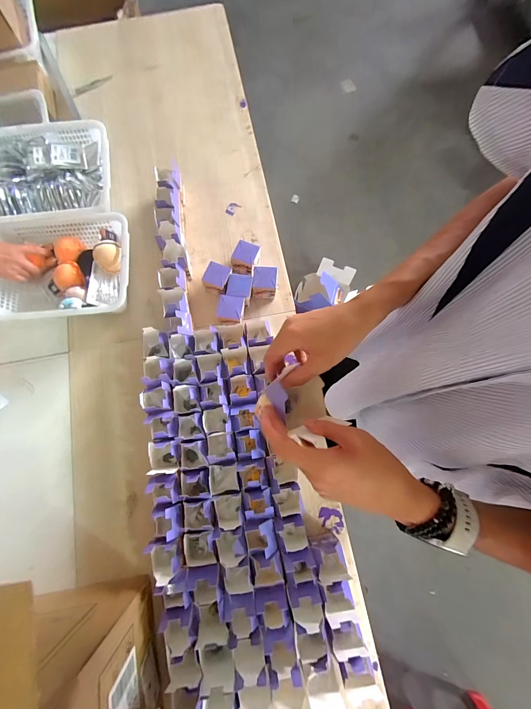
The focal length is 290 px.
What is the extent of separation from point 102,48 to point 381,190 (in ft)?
5.320

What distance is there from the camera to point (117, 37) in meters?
1.006

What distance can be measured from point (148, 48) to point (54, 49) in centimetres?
36.6

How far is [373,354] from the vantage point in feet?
1.536

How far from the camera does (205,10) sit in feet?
3.473

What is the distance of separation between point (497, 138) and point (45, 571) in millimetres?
1003

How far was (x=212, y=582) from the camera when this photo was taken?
1.765 feet

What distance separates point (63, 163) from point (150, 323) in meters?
0.488

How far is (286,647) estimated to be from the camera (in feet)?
1.703

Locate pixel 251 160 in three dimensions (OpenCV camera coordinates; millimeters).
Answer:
(-48, -590, 912)

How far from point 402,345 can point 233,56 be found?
47.68 inches

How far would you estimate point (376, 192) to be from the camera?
6.491ft

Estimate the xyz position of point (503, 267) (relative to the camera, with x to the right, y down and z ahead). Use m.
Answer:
(0.206, -0.076, 0.277)

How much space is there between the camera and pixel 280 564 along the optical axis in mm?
564

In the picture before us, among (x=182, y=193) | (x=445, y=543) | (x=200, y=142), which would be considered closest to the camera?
(x=445, y=543)

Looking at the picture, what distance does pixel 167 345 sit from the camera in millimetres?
668

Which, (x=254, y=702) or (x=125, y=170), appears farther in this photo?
(x=125, y=170)

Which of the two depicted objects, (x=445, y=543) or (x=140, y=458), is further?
(x=140, y=458)

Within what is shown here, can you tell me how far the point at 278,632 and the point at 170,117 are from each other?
4.562 ft

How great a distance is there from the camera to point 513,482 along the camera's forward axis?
310 mm

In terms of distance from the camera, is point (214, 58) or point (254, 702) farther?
point (214, 58)

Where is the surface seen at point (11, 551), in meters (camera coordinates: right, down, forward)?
(-0.545, 0.421, 0.570)

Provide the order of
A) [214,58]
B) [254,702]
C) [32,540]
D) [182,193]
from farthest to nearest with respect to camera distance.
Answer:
[214,58]
[182,193]
[32,540]
[254,702]
